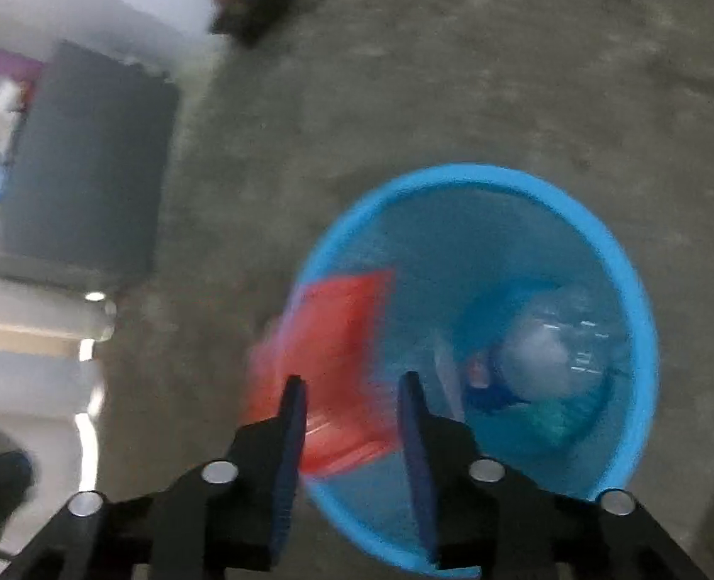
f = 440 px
Q: I'm checking: point <374, 482> further than 600mm from the camera?
A: No.
Q: Point <8, 369> is how far from the camera? Tell me briefly.
A: Looks like 930mm.
Q: which is deeper point <206, 289> or point <125, 369>
Tell me briefly.
A: The more distant is point <125, 369>.
Q: From the camera, how far is point <71, 342>? Tell me briefly.
A: That's 1047mm.
Q: depth from camera for point <418, 56>
Tell me briefly.
A: Roughly 518mm from the viewpoint.
